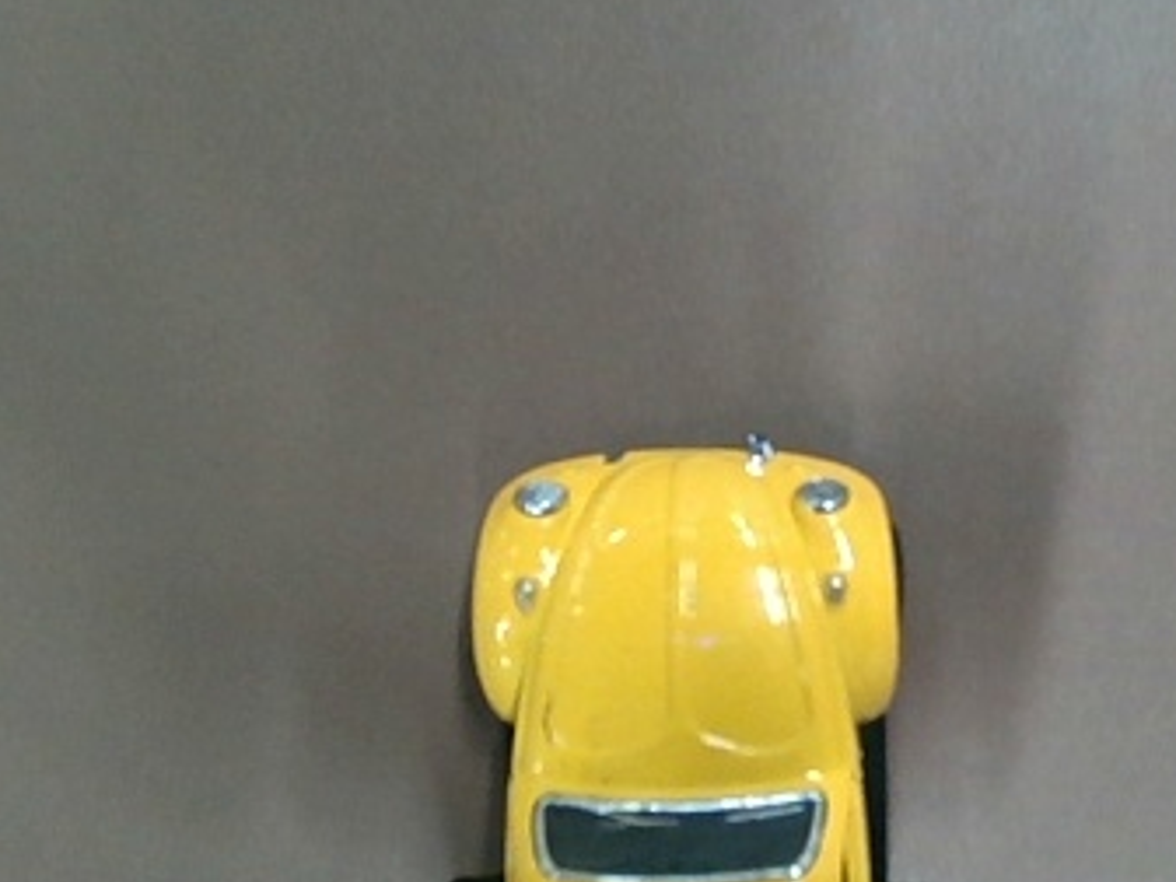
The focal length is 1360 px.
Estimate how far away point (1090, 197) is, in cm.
16.3
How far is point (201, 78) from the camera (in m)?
0.156
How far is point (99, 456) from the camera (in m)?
0.159
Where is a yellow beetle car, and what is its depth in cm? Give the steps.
Location: (680, 834)
Edge pixels: (505, 871), (873, 871)
Size in pixels = 873 − 505 = 368 px
True size ≈ 3.7 cm
Distance from the camera = focal length × true size ÷ size in pixels = 1360 × 3.7 ÷ 368 = 13.7 cm
